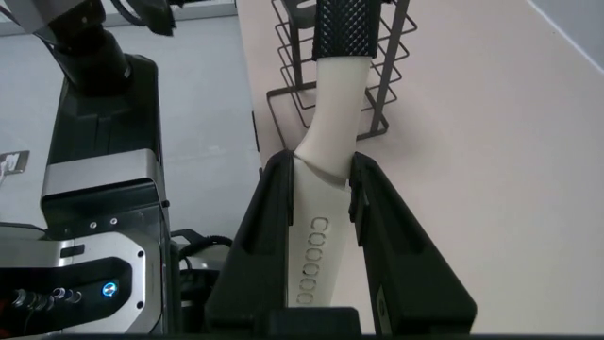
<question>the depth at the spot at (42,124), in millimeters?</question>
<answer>1317 millimeters</answer>
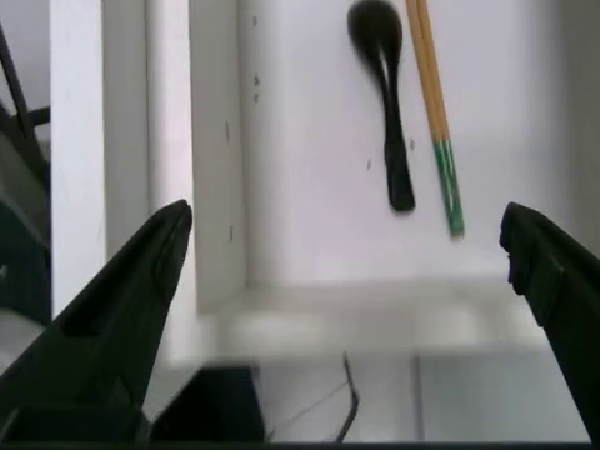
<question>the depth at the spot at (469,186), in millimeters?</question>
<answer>291 millimeters</answer>
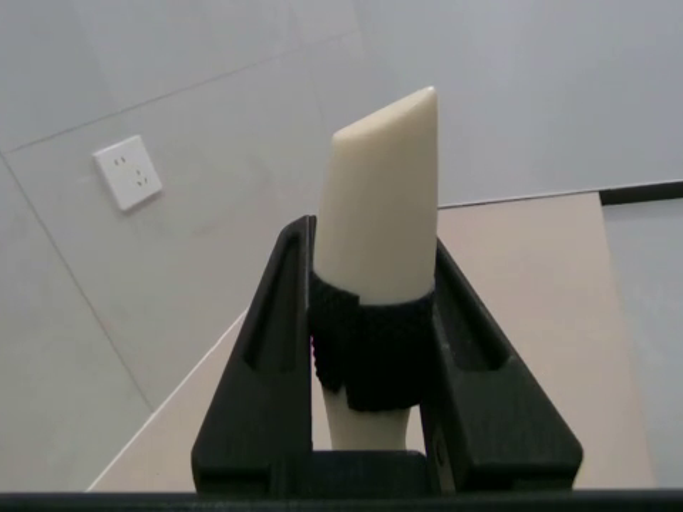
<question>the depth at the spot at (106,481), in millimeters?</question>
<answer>577 millimeters</answer>
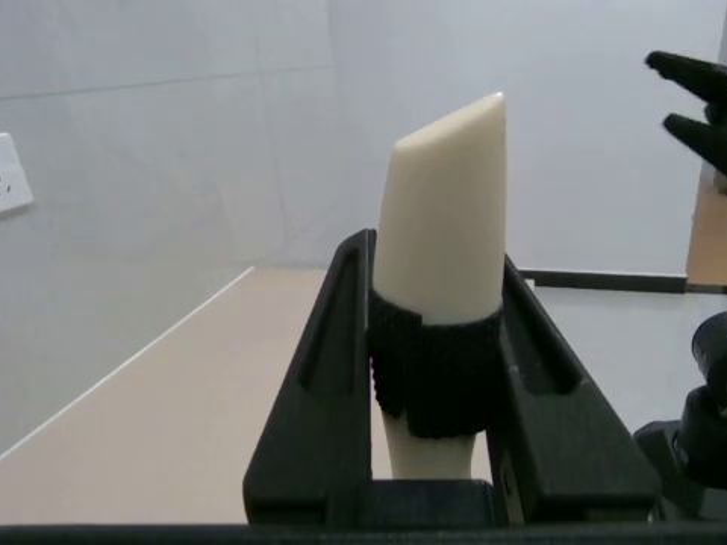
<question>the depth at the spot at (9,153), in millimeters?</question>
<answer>631 millimeters</answer>
